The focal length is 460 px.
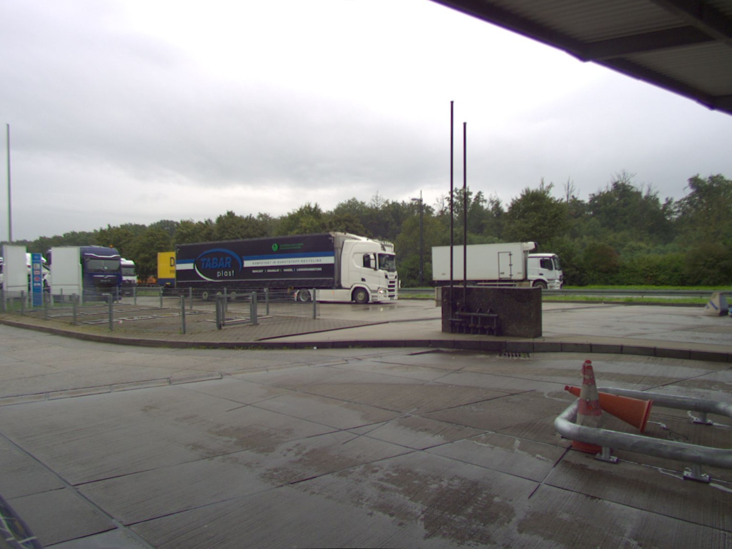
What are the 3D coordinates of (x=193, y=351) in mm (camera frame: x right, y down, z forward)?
(-3701, 1602, 9683)

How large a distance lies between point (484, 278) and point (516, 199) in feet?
43.7

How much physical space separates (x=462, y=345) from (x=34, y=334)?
41.2 feet

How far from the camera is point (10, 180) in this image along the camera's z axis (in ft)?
80.9

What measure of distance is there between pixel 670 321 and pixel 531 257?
2130 centimetres

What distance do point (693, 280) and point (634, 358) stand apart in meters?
36.4

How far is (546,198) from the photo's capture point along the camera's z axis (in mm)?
44580

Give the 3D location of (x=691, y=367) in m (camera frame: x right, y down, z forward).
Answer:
(5.12, 1.42, 7.37)

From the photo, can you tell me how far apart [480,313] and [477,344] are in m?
0.99

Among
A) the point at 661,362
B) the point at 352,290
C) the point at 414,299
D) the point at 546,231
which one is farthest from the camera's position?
the point at 546,231

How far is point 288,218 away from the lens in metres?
57.1

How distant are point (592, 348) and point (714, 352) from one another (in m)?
1.83

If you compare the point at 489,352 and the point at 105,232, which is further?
the point at 105,232

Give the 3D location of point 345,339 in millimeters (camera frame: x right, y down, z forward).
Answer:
(-449, 1341, 9744)

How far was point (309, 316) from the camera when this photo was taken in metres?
14.6

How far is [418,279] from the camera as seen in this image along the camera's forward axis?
46870mm

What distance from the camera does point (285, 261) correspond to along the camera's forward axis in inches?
1087

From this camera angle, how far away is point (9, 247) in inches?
804

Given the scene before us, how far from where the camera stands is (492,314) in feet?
33.0

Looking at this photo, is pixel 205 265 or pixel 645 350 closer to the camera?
pixel 645 350

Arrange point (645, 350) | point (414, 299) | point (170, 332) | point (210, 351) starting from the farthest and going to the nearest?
point (414, 299) > point (170, 332) > point (210, 351) > point (645, 350)

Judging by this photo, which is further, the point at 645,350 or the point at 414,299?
the point at 414,299

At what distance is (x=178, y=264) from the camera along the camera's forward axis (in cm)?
3225
